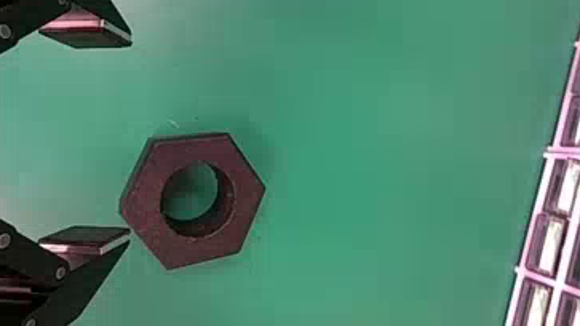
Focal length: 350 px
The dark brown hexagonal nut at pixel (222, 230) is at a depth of 24.0 cm.
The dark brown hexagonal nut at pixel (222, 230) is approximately 8.4 cm in width.
